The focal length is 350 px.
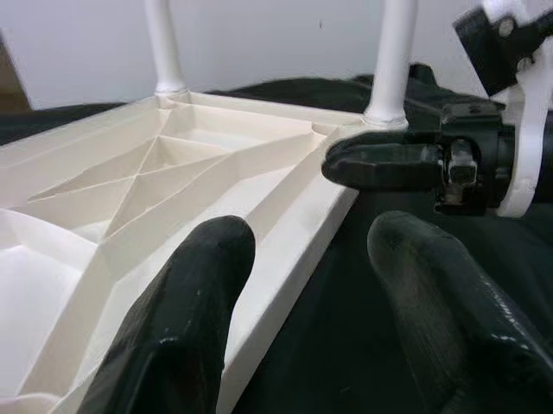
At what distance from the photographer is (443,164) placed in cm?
18.6

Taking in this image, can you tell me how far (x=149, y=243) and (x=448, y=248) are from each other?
0.199 m

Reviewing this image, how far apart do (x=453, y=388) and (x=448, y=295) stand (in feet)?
0.053

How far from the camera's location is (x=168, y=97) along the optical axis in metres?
0.459

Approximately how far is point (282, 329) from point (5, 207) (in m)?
0.220

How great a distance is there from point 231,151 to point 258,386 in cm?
19.3

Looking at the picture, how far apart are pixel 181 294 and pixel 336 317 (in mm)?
149

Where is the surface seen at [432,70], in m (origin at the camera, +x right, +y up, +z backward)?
(0.307, 0.275, -0.702)

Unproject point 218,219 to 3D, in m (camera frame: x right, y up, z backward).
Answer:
(-0.016, -0.003, -0.093)

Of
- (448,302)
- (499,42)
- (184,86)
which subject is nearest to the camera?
(448,302)

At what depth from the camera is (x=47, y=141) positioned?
31.1 cm

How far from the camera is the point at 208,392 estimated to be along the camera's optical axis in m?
0.064

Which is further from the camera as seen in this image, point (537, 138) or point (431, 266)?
point (537, 138)

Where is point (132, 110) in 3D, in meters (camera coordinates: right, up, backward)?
(-0.173, 0.114, -0.415)

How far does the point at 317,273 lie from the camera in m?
0.223

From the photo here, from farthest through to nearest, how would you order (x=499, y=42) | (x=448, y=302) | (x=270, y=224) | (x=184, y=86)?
(x=184, y=86) > (x=270, y=224) > (x=499, y=42) > (x=448, y=302)

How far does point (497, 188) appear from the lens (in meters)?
0.186

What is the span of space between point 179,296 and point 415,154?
0.165m

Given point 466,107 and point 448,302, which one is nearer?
point 448,302

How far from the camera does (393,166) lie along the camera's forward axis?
0.631 feet

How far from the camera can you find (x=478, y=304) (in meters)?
0.061

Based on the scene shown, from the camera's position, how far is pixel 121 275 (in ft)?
0.700

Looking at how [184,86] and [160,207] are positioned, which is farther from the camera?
[184,86]
